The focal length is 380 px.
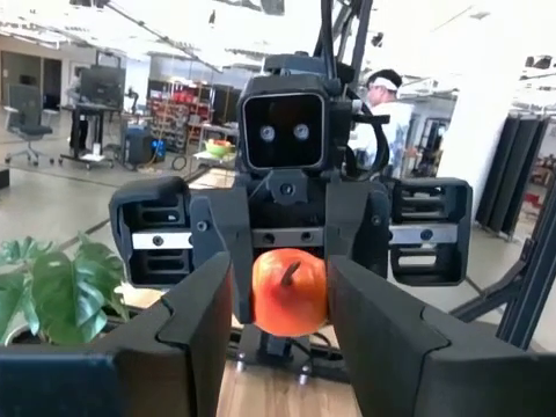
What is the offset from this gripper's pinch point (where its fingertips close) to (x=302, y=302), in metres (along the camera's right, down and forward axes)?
(0.007, 0.010, 0.010)

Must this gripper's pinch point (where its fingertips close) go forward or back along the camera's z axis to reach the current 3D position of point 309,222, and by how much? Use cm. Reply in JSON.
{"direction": "forward", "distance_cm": 9.3}

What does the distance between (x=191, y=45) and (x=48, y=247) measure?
5238 millimetres

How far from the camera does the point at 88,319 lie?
40.3cm

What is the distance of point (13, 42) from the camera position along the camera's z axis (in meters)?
4.719

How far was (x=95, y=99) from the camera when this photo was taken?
205.76 inches

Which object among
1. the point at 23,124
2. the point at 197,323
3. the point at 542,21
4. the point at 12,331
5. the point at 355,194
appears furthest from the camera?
the point at 23,124

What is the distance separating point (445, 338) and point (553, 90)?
5844 mm

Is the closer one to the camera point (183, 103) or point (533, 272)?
point (533, 272)

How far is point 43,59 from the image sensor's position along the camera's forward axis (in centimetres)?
490.8

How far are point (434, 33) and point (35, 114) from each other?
535.8 centimetres

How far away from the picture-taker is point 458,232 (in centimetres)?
20.4

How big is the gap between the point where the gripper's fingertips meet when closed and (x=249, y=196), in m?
0.103

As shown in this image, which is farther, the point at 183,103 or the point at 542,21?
the point at 183,103

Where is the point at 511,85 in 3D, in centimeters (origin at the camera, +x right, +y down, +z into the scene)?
(266.7, -141.7, 451.4)

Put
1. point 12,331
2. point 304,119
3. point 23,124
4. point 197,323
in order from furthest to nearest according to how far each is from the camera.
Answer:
1. point 23,124
2. point 12,331
3. point 304,119
4. point 197,323

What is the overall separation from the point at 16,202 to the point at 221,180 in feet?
9.363

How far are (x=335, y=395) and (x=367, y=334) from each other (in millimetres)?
593

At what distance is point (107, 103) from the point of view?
207.88 inches

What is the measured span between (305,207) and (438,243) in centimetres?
7.7

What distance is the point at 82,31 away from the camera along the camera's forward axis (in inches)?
193.17

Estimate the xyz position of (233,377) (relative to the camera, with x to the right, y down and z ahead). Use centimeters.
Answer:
(-7.3, 27.2, 59.7)

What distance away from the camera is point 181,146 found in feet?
18.442

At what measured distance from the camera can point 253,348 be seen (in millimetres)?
647

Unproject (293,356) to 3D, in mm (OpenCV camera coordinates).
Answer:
(26, 253, 643)

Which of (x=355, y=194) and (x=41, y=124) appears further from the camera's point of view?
(x=41, y=124)

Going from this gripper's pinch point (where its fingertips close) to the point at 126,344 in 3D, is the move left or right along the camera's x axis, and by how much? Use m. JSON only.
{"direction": "left", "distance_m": 0.024}
